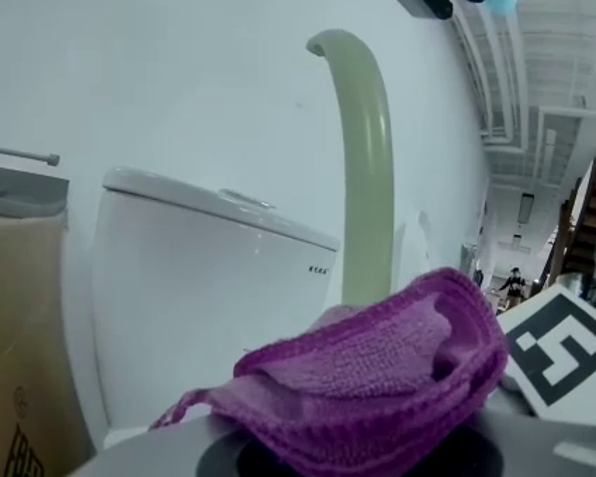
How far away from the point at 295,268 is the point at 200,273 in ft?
0.46

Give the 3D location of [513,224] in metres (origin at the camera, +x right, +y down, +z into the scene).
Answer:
(4.421, -0.556, 3.131)

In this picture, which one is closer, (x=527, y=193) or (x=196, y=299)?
(x=196, y=299)

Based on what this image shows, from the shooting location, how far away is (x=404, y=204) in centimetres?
93.3

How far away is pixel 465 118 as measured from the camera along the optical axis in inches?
56.70

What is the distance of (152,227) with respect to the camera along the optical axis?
0.707 ft

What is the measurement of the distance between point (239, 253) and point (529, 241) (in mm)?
5983

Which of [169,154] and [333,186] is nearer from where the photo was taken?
[169,154]

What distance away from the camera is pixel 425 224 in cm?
96.2

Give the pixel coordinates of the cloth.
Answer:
[371,379]

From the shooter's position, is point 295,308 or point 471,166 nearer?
point 295,308

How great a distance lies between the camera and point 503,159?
211.1cm

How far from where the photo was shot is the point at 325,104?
61.2 cm

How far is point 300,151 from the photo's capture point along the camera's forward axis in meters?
0.58

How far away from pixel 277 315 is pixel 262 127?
44.1cm

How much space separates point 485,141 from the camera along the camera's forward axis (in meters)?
1.86

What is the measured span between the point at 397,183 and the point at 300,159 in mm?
510

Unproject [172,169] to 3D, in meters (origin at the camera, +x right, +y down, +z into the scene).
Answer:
(-0.253, -0.144, 0.415)
